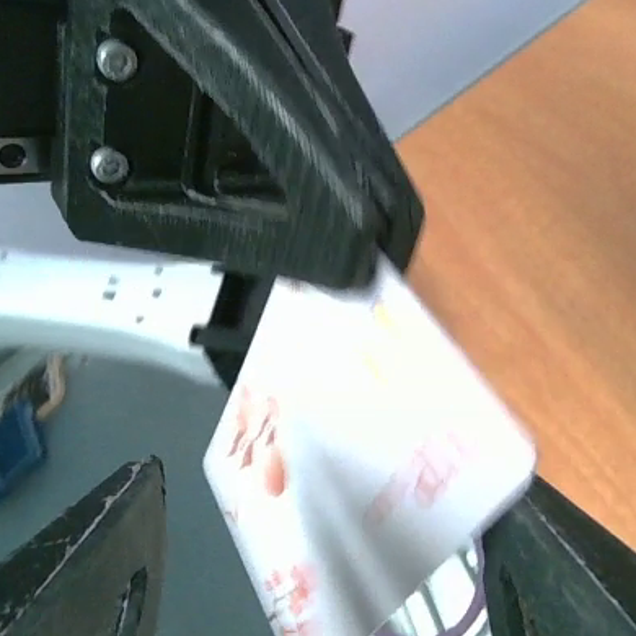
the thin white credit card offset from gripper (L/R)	right by 0.6 centimeters
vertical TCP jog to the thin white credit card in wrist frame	up by 0.6 centimeters
